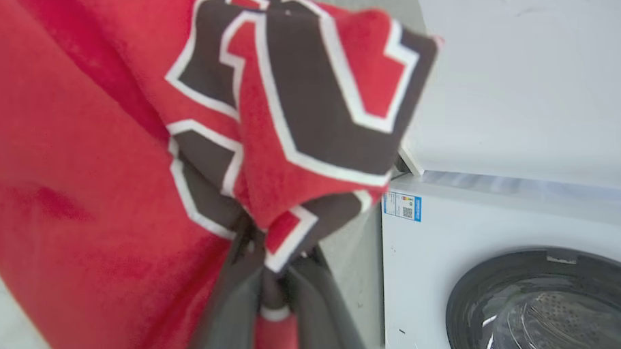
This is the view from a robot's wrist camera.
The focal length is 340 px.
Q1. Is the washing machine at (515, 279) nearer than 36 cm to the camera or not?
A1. No

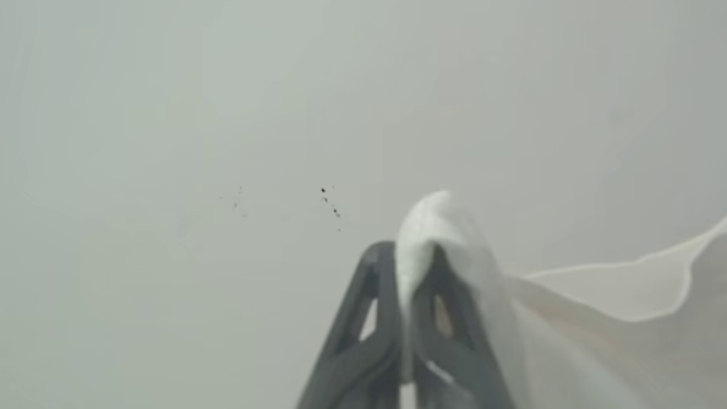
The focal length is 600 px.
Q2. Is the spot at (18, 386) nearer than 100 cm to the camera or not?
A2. Yes

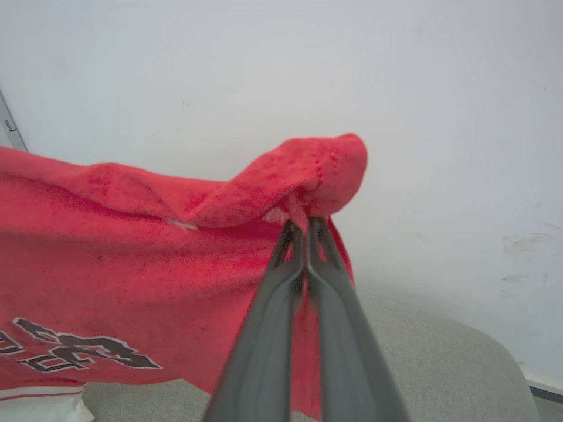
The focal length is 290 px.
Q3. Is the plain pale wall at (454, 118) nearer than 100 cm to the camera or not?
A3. Yes

